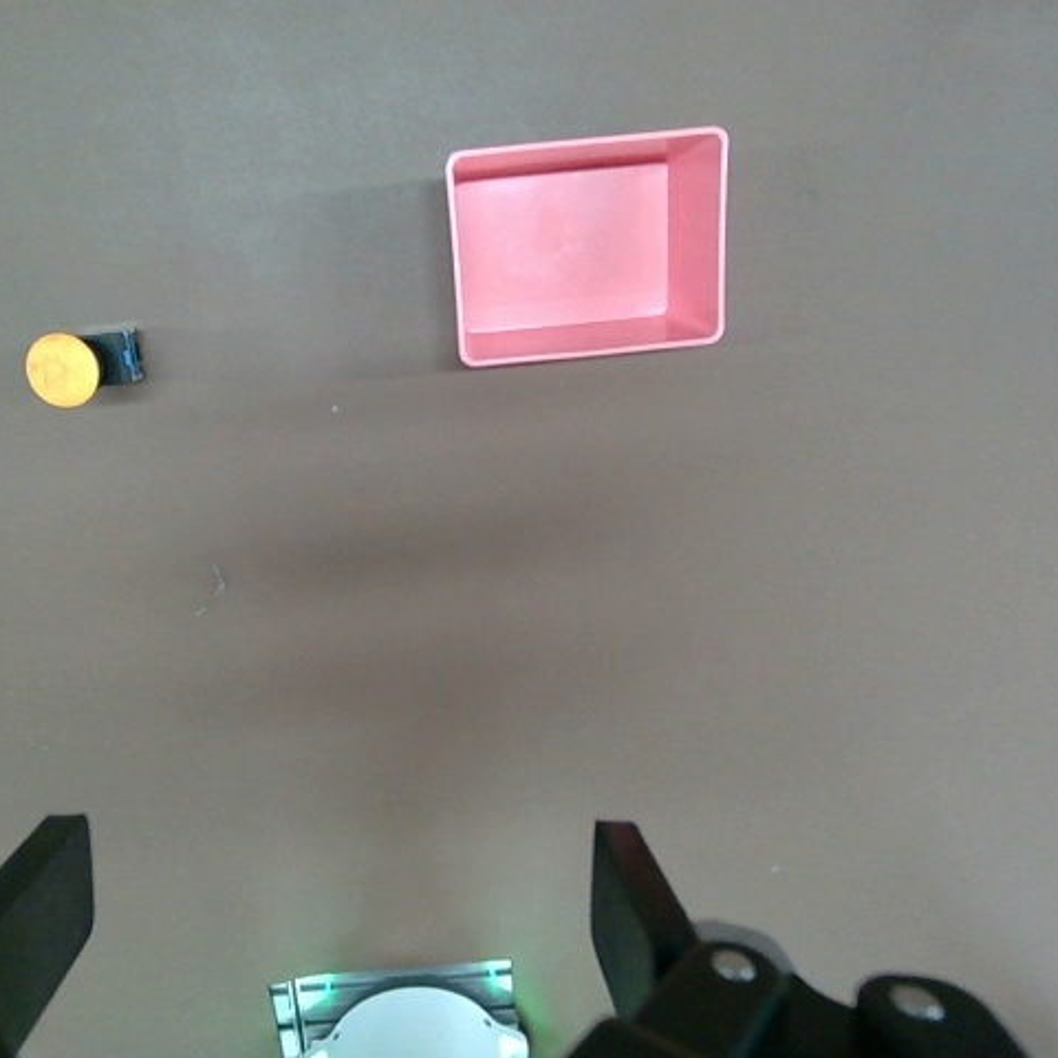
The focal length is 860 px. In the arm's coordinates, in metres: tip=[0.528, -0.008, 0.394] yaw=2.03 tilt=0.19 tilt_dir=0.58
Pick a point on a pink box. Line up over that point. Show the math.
Pink box: at (585, 241)
Where the gripper would land: (368, 439)
Gap right in the picture ~ 0.132 m
Gap up in the picture ~ 0.120 m
Picture right, in the arm's axes = (cos(yaw), sin(yaw)) = (cos(2.03), sin(2.03)) = (-0.443, 0.896)
Picture up, in the arm's axes = (-sin(yaw), cos(yaw)) = (-0.896, -0.443)
Move = gap right * picture right + gap up * picture up = 0.132 * (-0.443, 0.896) + 0.120 * (-0.896, -0.443) = (-0.166, 0.065) m
Goal = tip + move = (0.528, -0.008) + (-0.166, 0.065) = (0.362, 0.057) m
Length of the move = sqrt((-0.166)**2 + 0.065**2) = 0.178 m
Already lined up (within 0.02 m)? 0.178 >= 0.02, so no
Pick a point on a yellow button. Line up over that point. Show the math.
Yellow button: at (60, 364)
Where the gripper would land: (368, 439)
Gap right in the picture ~ -0.160 m
Gap up in the picture ~ 0.059 m
Picture right, in the arm's axes = (cos(yaw), sin(yaw)) = (cos(2.03), sin(2.03)) = (-0.443, 0.896)
Picture up, in the arm's axes = (-sin(yaw), cos(yaw)) = (-0.896, -0.443)
Move = gap right * picture right + gap up * picture up = -0.160 * (-0.443, 0.896) + 0.059 * (-0.896, -0.443) = (0.018, -0.169) m
Goal = tip + move = (0.528, -0.008) + (0.018, -0.169) = (0.546, -0.177) m
Length of the move = sqrt(0.018**2 + (-0.169)**2) = 0.170 m
Already lined up (within 0.02 m)? 0.170 >= 0.02, so no
